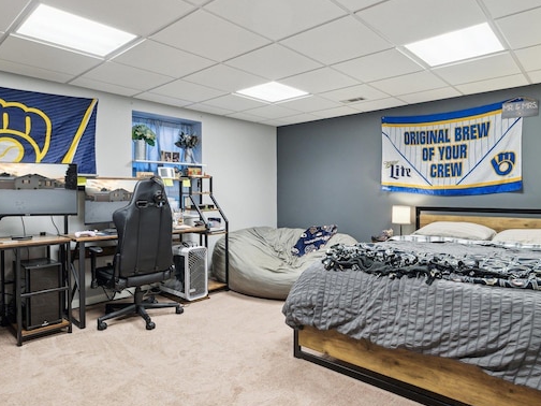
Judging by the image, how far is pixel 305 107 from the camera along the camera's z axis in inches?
194

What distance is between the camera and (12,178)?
11.2 ft

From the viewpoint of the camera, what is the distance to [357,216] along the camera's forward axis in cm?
532

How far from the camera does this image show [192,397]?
222 cm

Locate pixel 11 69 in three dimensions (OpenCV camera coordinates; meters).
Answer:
(-2.31, -1.19, 3.57)

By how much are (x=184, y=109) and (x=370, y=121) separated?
252cm

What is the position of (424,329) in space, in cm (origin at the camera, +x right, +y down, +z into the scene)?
(83, 68, 197)

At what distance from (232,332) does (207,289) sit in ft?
3.94

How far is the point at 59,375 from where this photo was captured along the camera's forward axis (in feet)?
8.36

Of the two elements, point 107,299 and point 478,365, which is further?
point 107,299

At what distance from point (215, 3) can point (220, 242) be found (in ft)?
10.8

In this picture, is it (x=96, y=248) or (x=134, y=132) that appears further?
(x=134, y=132)

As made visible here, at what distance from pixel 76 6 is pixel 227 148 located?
129 inches

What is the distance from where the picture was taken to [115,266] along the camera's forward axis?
3301 mm

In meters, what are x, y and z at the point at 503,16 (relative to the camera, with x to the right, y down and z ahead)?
(1.49, -1.18, 2.32)

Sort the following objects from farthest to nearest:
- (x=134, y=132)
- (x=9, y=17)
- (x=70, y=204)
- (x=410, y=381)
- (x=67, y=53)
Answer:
(x=134, y=132) > (x=70, y=204) > (x=67, y=53) > (x=9, y=17) > (x=410, y=381)

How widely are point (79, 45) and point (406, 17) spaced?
7.86 ft

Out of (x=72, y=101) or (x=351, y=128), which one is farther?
(x=351, y=128)

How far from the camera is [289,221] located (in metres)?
6.21

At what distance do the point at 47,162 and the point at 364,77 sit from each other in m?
3.23

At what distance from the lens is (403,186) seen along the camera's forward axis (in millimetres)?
4813

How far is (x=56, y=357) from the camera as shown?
112 inches

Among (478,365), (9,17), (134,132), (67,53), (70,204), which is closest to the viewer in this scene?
(478,365)
